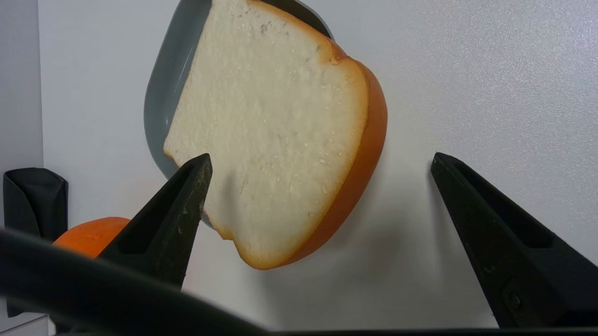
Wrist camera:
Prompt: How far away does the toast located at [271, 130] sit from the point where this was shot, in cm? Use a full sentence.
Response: The toast located at [271, 130] has a depth from the camera of 13.1 centimetres.

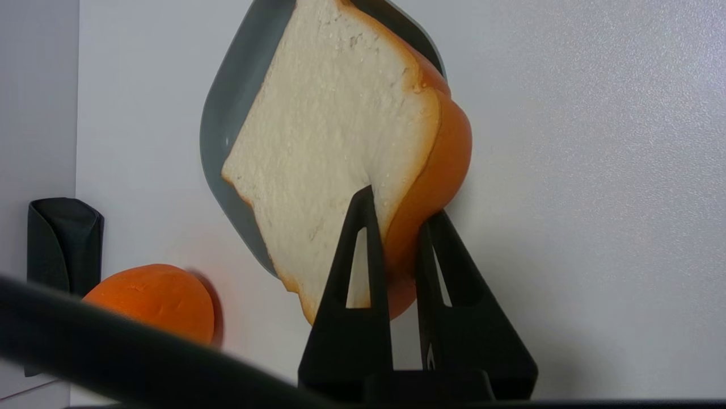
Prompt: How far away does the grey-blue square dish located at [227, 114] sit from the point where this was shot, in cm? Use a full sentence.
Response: The grey-blue square dish located at [227, 114] has a depth from the camera of 20.7 centimetres.

